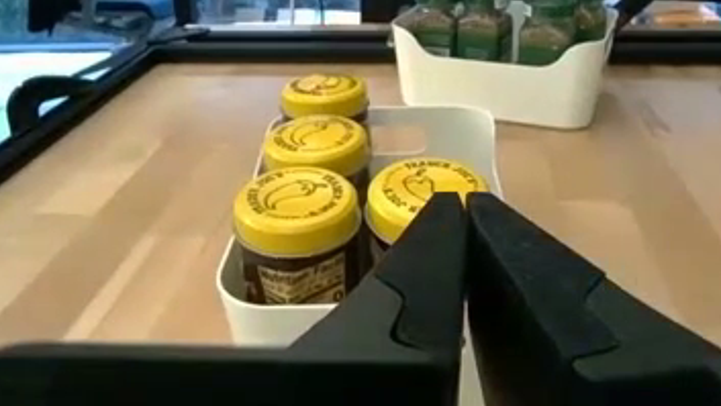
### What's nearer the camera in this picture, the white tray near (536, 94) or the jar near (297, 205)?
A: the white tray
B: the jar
B

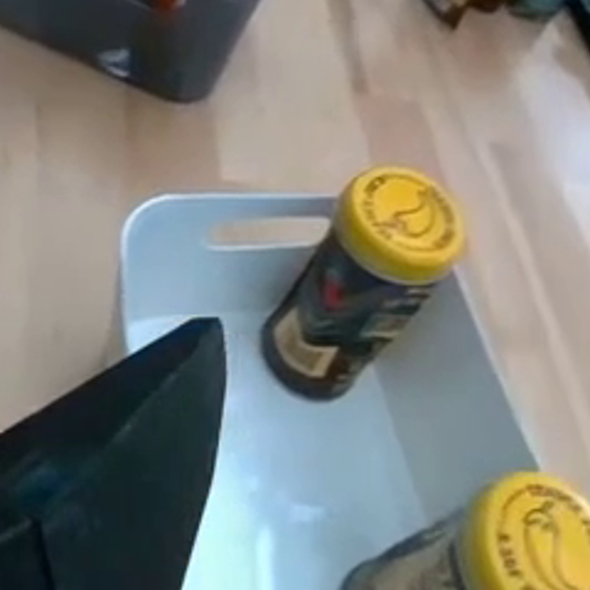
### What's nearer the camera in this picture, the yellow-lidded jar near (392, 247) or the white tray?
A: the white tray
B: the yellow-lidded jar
B

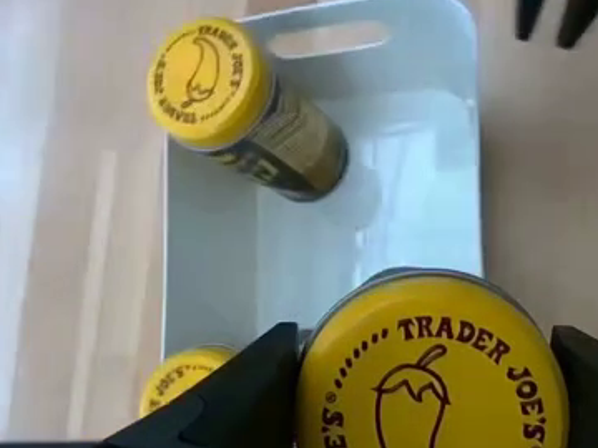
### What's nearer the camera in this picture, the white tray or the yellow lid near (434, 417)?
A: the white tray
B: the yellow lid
B

